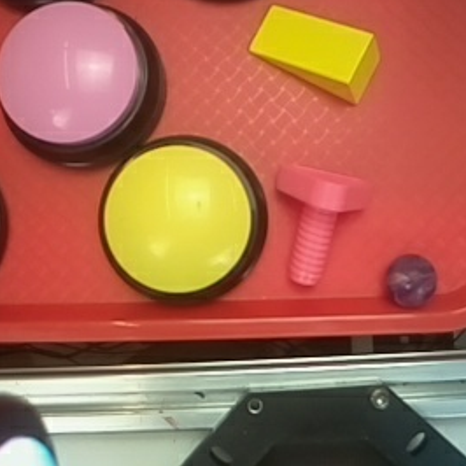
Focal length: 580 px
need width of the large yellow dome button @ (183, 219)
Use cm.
8.1 cm
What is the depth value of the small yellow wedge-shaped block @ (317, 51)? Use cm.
29.4 cm
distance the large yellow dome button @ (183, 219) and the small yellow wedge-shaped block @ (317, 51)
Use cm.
10.9 cm
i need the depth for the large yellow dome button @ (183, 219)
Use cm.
27.6 cm
